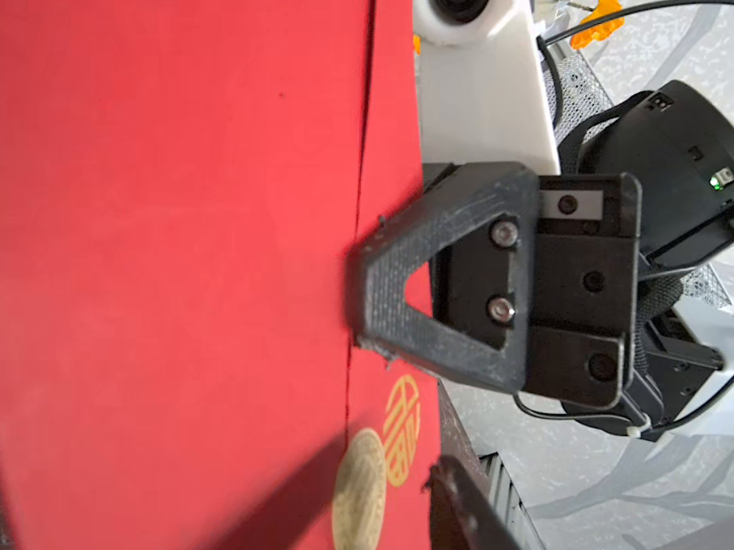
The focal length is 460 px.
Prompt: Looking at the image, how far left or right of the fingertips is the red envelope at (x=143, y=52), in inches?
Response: 0.8 in left

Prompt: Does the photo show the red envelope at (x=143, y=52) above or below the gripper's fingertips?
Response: Above

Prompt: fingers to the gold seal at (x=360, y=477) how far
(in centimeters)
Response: Roughly 0.7 cm

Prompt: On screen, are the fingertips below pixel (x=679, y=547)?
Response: No

